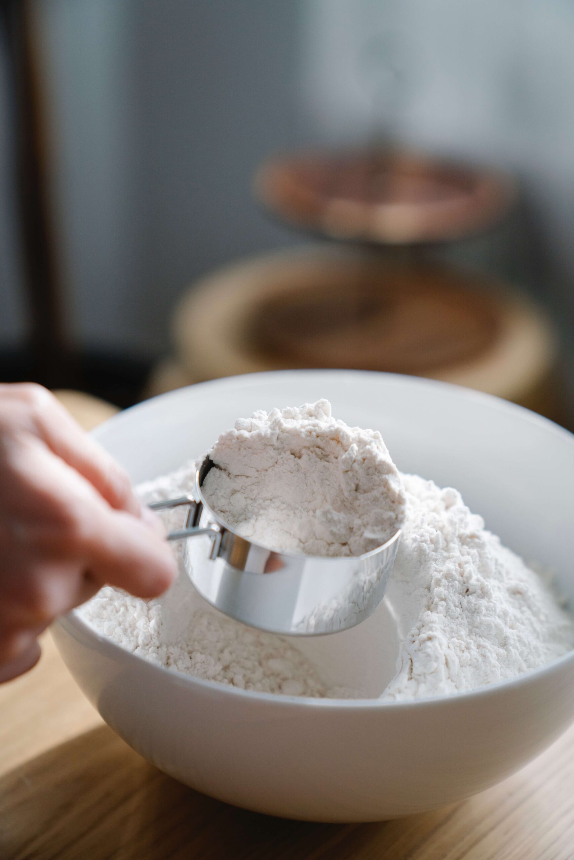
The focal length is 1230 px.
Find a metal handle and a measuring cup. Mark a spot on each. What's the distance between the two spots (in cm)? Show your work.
Metal handle: at (191, 522), depth ~ 45.4 cm
Measuring cup: at (275, 573), depth ~ 43.6 cm
Gap in the image plane ~ 3.5 cm
Depth gap = 45.4 - 43.6 = 1.8 cm
Distance = sqrt(gap in the image plane**2 + depth gap**2) = sqrt(3.5**2 + 1.8**2) = 3.9 cm
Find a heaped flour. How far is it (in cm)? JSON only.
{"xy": [305, 482], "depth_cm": 46.6}
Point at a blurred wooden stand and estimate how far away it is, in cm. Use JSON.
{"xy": [370, 285], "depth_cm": 121.1}
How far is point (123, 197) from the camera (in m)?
1.616
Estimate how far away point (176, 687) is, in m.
0.396
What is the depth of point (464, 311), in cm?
116.6
